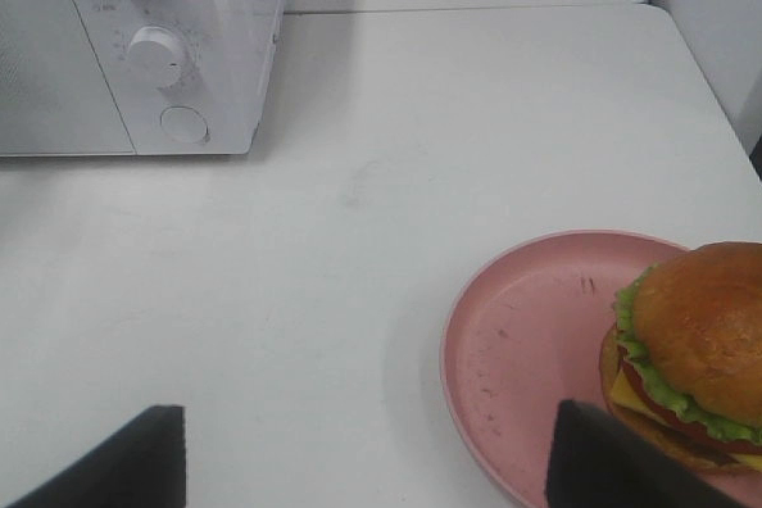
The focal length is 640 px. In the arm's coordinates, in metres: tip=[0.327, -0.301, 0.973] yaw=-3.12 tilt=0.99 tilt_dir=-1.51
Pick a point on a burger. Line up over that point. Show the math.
Burger: at (708, 347)
Going straight down, the gripper lands: below the image
Offset right in the image ≈ 0.153 m
Offset up in the image ≈ 0.103 m
Image right, in the arm's axes = (cos(yaw), sin(yaw)) = (cos(-3.12), sin(-3.12)) = (-1.000, -0.022)
Image up, in the arm's axes = (-sin(yaw), cos(yaw)) = (0.022, -1.000)
Move = offset right × image right + offset up × image up = 0.153 × (-1.000, -0.022) + 0.103 × (0.022, -1.000) = (-0.151, -0.106) m
Goal = tip + move = (0.327, -0.301) + (-0.151, -0.106) = (0.176, -0.407) m
Length of the move = √((-0.151)² + (-0.106)²) = 0.184 m
Lined up to begin with (within 0.02 m)? 0.184 ≥ 0.02, so no
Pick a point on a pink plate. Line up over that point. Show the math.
Pink plate: at (522, 347)
Going straight down, the gripper lands: below the image
Offset right in the image ≈ 0.092 m
Offset up in the image ≈ 0.157 m
Image right, in the arm's axes = (cos(yaw), sin(yaw)) = (cos(-3.12), sin(-3.12)) = (-1.000, -0.022)
Image up, in the arm's axes = (-sin(yaw), cos(yaw)) = (0.022, -1.000)
Move = offset right × image right + offset up × image up = 0.092 × (-1.000, -0.022) + 0.157 × (0.022, -1.000) = (-0.089, -0.159) m
Goal = tip + move = (0.327, -0.301) + (-0.089, -0.159) = (0.238, -0.460) m
Length of the move = √((-0.089)² + (-0.159)²) = 0.182 m
Lined up to begin with (within 0.02 m)? 0.182 ≥ 0.02, so no
